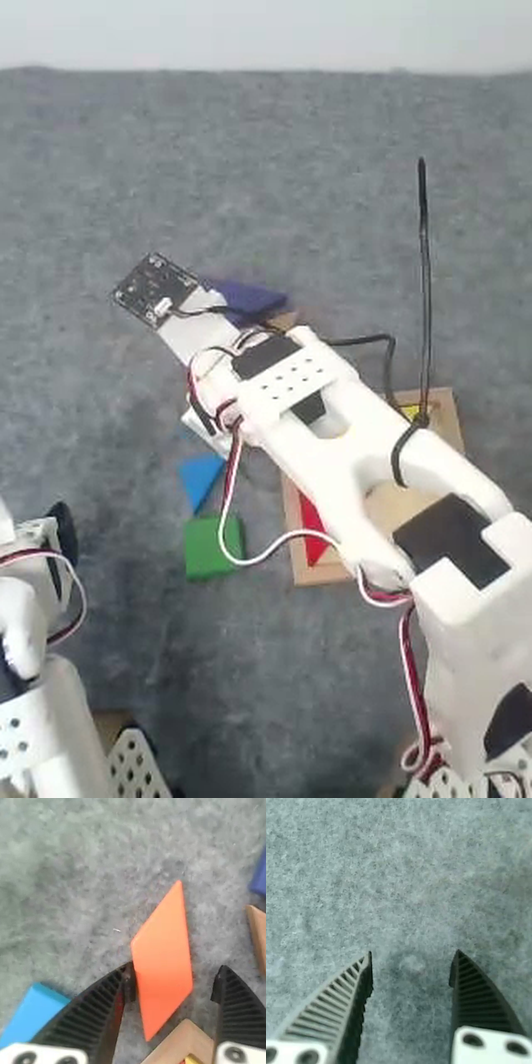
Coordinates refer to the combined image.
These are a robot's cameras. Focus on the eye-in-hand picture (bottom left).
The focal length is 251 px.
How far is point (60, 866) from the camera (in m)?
0.12
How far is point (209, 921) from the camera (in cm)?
12.6
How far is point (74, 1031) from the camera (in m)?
0.08
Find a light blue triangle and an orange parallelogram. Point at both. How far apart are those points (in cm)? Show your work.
Light blue triangle: pixel (28, 1015), depth ≈ 11.8 cm
Orange parallelogram: pixel (161, 962), depth ≈ 12.0 cm
Gap across the image ≈ 6.7 cm
Depth gap = 12.0 − 11.8 = 0.2 cm
Total distance = √(gap across the image² + depth gap²) = √(6.7² + 0.2²) = 6.7 cm
